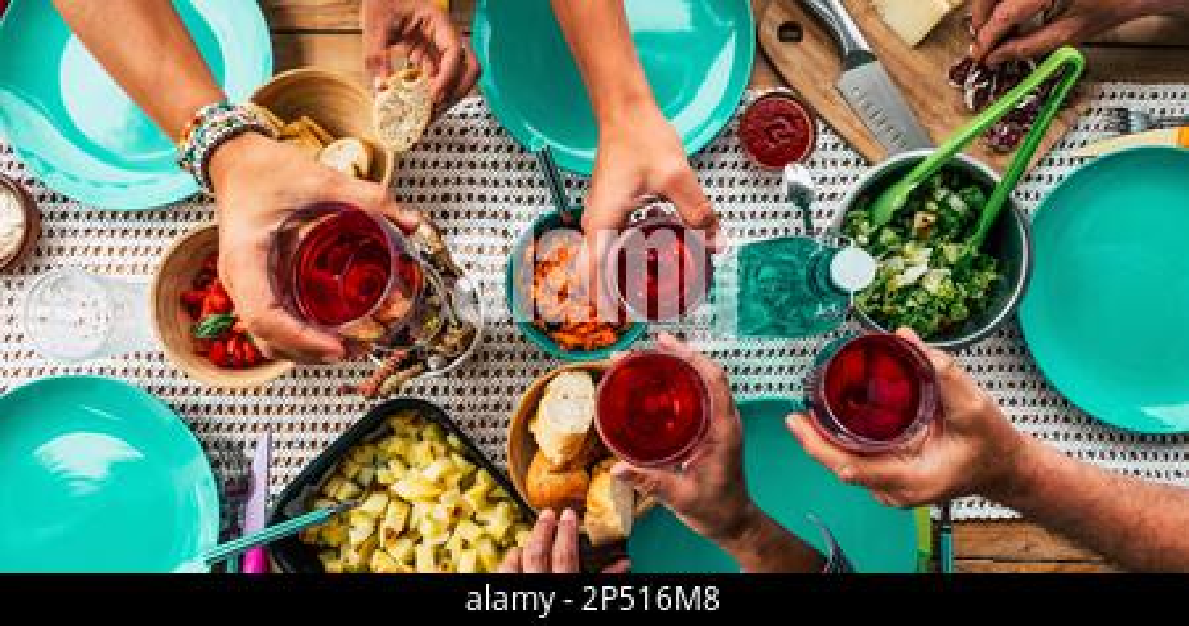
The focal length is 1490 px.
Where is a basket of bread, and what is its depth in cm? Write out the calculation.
Position in the image: (569, 455)
Opposite edges: (540, 379), (609, 545)
Size in pixels = √((609 - 540)² + (545 - 379)²) = 180 px
Actual size ≈ 16.5 cm
Depth = focal length × actual size / size in pixels = 1490 × 16.5 / 180 = 136.6 cm
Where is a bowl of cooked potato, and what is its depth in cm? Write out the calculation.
Position in the image: (402, 500)
Opposite edges: (273, 508), (519, 497)
Size in pixels = √((519 - 273)² + (508 - 497)²) = 246 px
Actual size ≈ 23.0 cm
Depth = focal length × actual size / size in pixels = 1490 × 23.0 / 246 = 139.3 cm
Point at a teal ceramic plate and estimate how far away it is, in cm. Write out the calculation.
Position in the image: (791, 508)
Opposite edges: (648, 513), (926, 513)
Size in pixels = 926 - 648 = 278 px
Actual size ≈ 26.8 cm
Depth = focal length × actual size / size in pixels = 1490 × 26.8 / 278 = 143.6 cm
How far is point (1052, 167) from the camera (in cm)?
146.2
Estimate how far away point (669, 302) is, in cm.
138.1
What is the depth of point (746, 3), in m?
1.45
